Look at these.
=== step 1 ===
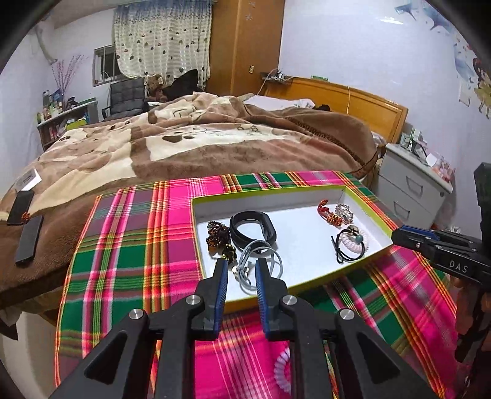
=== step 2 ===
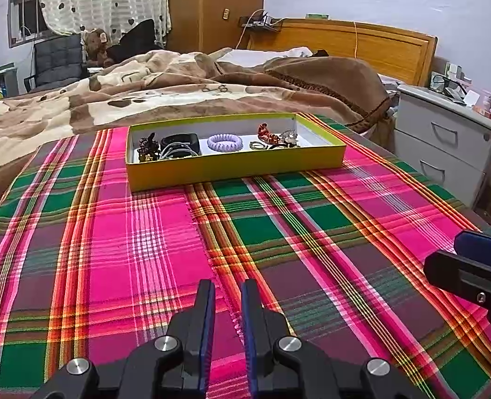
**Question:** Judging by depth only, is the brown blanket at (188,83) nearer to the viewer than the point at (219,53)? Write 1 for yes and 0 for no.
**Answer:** 1

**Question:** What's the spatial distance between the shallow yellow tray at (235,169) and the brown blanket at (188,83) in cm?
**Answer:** Approximately 97.4cm.

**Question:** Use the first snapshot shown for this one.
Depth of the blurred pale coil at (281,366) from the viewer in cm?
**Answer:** It's 11.9cm away.

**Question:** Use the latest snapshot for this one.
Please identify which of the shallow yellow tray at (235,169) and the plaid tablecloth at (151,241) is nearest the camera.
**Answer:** The plaid tablecloth, it seems.

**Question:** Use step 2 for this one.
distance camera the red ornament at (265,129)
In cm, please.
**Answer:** Close to 45.3cm.

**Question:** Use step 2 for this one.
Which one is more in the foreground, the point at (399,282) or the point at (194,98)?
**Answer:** The point at (399,282), I think.

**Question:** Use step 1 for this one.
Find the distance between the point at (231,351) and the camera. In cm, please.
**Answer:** That's 13.4cm.

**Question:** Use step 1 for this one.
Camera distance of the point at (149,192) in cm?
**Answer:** About 30.5cm from the camera.

